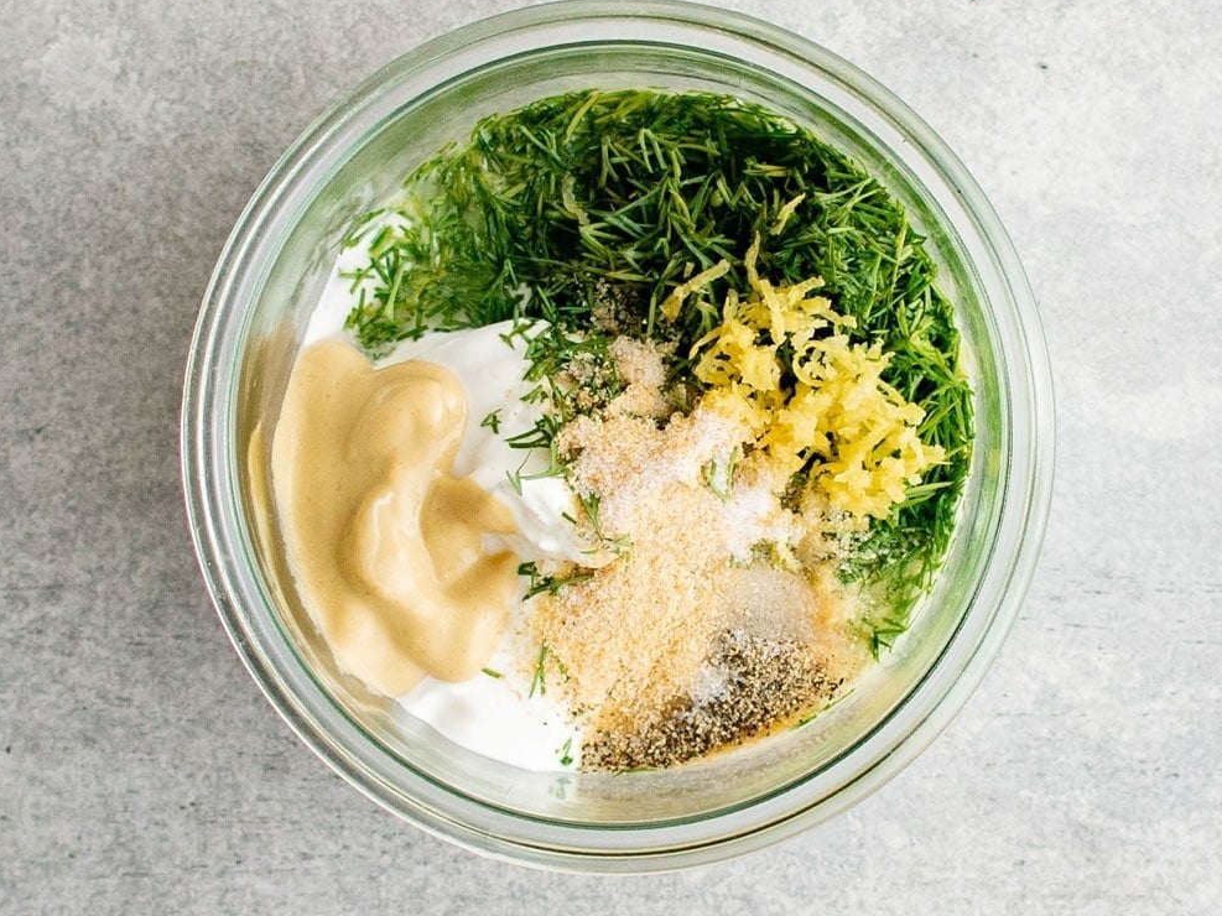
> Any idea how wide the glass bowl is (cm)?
12.7
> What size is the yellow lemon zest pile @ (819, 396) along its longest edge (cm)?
4.3
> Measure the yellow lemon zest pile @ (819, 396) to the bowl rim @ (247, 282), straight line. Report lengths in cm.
8.6
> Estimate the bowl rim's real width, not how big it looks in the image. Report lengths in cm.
12.6
